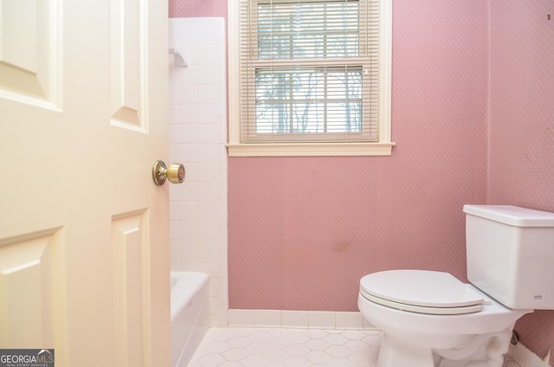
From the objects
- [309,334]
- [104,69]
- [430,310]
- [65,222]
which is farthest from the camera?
[309,334]

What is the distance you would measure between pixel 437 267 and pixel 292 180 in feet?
3.05

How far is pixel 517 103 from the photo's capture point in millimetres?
1496

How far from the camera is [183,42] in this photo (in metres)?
1.85

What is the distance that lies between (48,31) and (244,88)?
145cm

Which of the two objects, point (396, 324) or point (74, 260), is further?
point (396, 324)

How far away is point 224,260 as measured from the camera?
6.15 ft

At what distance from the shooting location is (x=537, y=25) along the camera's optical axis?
1.35 metres

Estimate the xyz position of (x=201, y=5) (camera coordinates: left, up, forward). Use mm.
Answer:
(426, 1000, 1845)

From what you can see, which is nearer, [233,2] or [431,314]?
[431,314]

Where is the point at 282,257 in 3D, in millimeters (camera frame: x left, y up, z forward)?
(-32, -420, 1860)

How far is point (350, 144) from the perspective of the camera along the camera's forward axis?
179cm

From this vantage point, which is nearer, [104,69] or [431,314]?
[104,69]

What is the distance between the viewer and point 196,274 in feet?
6.10

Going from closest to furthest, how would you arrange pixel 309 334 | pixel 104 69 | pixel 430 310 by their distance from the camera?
pixel 104 69, pixel 430 310, pixel 309 334

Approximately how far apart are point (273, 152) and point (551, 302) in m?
1.35

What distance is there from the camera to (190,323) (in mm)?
1534

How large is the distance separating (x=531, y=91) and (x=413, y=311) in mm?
1056

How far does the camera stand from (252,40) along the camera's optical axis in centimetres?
185

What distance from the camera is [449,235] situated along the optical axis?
1.78m

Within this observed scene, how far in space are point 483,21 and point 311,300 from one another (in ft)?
5.83

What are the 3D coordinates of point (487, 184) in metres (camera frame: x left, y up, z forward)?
(-1.13, -0.01, 1.76)

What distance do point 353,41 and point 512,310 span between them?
4.81ft
